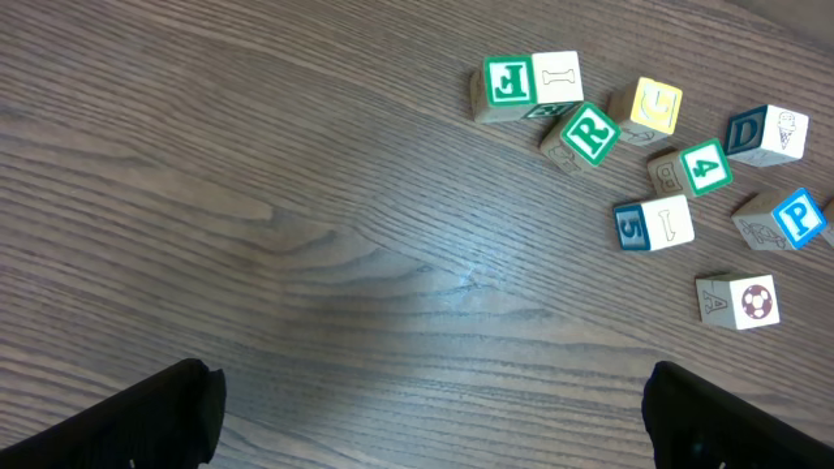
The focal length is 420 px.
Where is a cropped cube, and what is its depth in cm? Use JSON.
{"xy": [765, 130], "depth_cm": 26.8}
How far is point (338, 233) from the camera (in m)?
0.258
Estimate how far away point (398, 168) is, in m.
0.265
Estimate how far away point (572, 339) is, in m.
0.275
